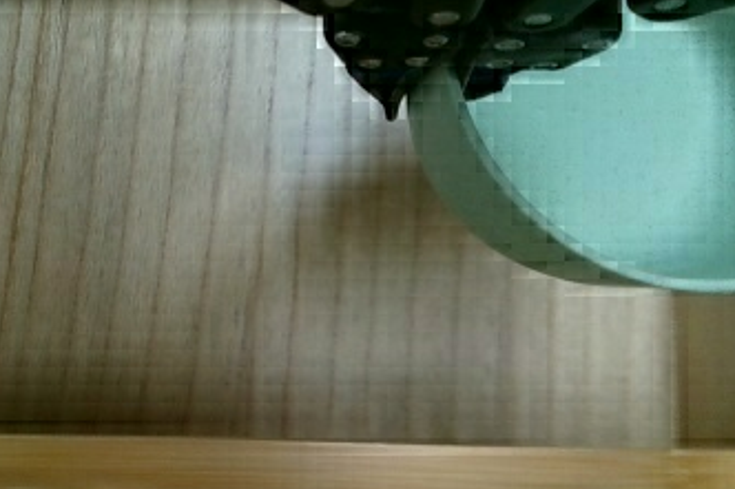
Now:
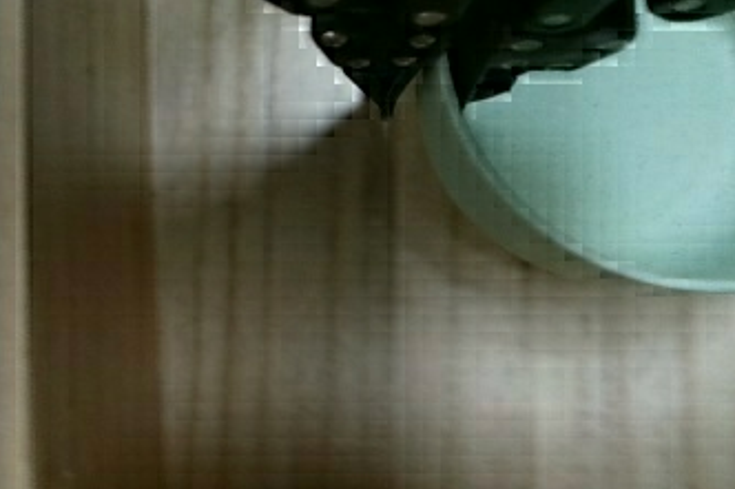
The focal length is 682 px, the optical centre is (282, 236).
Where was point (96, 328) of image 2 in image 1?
out of view
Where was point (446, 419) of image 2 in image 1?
[143, 372]
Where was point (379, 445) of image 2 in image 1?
[98, 388]
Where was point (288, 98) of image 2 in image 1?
[59, 156]
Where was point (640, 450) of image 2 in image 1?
[258, 395]
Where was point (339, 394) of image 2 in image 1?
[76, 355]
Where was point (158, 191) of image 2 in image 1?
out of view
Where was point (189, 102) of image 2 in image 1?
out of view
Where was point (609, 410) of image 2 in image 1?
[243, 370]
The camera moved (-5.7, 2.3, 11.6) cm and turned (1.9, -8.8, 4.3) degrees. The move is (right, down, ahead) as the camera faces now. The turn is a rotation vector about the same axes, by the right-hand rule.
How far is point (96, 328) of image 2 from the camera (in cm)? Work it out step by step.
Match in image 1: out of view, so can't triangulate
Depth by eye ~ 15.6 cm
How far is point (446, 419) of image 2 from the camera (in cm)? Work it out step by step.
Match in image 1: (143, 372)
Lens distortion: small
Corrected for the turn = (143, 372) rotated by (-1.9, 8.8, -4.3) degrees = (260, 399)
Disparity in x = 260 - 446 = -186 px
Pixels from centre = 260 - 282 = -22 px
Depth = (focal length * move right - pixels from centre * move ahead) / disparity = (682 * (-5.7) - (-22) * 11.6) / (-186) = (-3887.4 - (-255.2)) / (-186) = -3632.2 / (-186) = 19.5 cm
